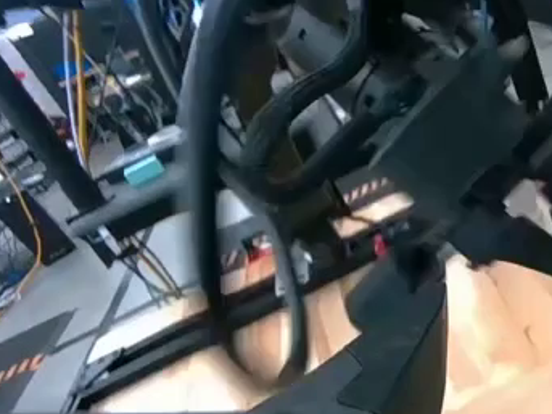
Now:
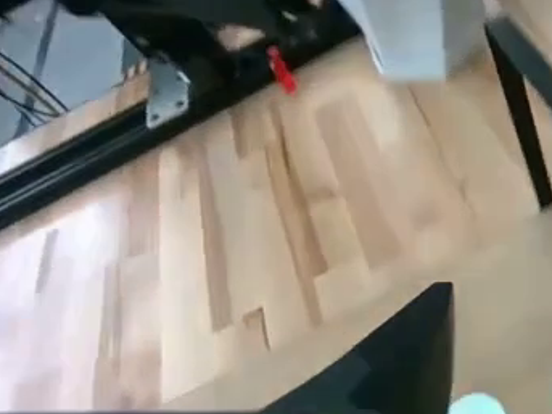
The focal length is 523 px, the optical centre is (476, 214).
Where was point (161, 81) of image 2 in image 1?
[291, 260]
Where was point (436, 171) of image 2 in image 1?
[506, 321]
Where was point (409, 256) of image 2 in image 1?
[488, 384]
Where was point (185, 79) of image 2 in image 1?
[308, 259]
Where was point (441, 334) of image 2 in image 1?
on the gripper
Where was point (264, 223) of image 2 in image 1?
hidden
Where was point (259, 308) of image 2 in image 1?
out of view
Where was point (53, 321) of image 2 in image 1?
out of view
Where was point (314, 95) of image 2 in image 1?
hidden
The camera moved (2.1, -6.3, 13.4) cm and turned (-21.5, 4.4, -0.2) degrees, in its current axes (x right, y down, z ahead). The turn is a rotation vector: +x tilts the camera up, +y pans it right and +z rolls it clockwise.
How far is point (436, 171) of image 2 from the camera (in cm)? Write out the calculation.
In image 1: (506, 321)
Lens distortion: small
Corrected for the turn = (506, 321) rotated by (21.5, -4.4, 0.2) degrees = (465, 122)
Disparity in y = 122 - 171 = -49 px
Pixels from centre = 122 - 214 = -92 px
Depth = (focal length × move down - pixels from centre × move ahead) / disparity = (523 × (-6.3) - (-92) × 13.4) / (-49) = (-3294.9 - (-1232.8)) / (-49) = -2062.1 / (-49) = 42.1 cm
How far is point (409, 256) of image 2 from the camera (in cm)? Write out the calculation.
In image 1: (488, 384)
Lens distortion: small
Corrected for the turn = (488, 384) rotated by (21.5, -4.4, 0.2) degrees = (447, 182)
Disparity in y = 182 - 256 = -74 px
Pixels from centre = 182 - 214 = -32 px
Depth = (focal length × move down - pixels from centre × move ahead) / disparity = (523 × (-6.3) - (-32) × 13.4) / (-74) = (-3294.9 - (-428.8)) / (-74) = -2866.1 / (-74) = 38.7 cm
